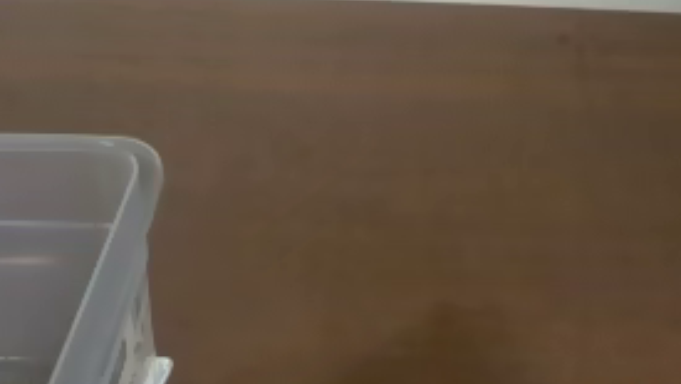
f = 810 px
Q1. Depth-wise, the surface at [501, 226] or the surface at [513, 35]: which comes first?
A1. surface at [501, 226]

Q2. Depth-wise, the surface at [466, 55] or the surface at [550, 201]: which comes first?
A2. surface at [550, 201]

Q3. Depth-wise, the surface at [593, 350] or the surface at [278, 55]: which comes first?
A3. surface at [593, 350]

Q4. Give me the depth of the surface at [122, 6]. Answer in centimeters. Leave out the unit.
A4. 60.3

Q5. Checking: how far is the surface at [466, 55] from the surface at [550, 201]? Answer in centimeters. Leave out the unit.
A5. 16.7

